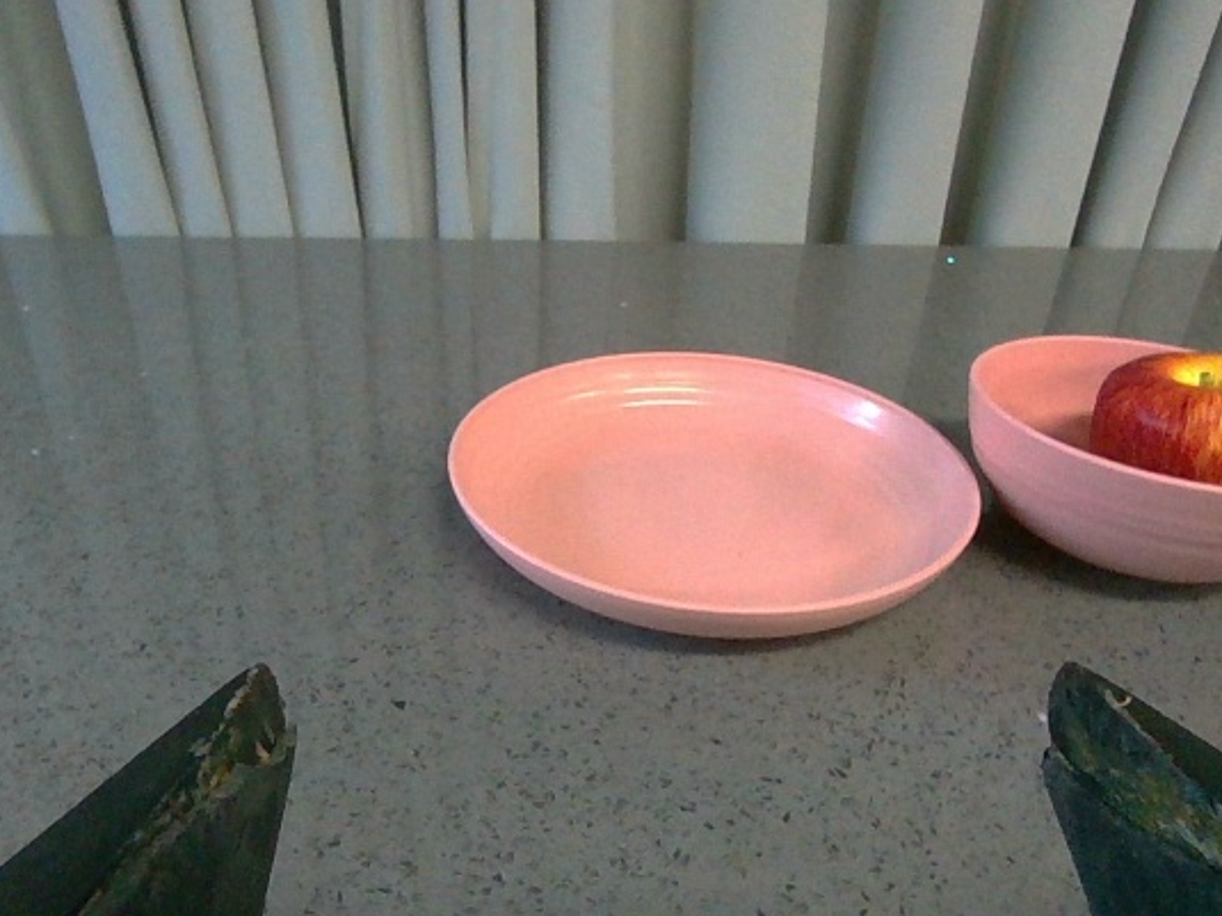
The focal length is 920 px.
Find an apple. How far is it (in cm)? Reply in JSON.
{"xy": [1204, 419], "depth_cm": 30.7}
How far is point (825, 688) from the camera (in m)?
0.28
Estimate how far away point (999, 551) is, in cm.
34.5
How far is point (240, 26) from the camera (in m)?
0.64
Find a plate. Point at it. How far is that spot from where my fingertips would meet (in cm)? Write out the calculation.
Where the fingertips would meet: pixel (648, 677), depth ~ 10.2 cm
Plate: pixel (711, 496), depth ~ 36.5 cm
Forward = object depth - fingertip depth = 36.5 - 10.2 = 26.3 cm
Right of the fingertips ~ 4.8 cm
Down from the fingertips ~ -1.7 cm
Straight-line distance = sqrt(forward**2 + right**2 + down**2) = sqrt(26.3**2 + 4.8**2 + (-1.7)**2) = 26.8 cm
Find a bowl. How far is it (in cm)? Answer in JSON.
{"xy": [1118, 505], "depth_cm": 28.8}
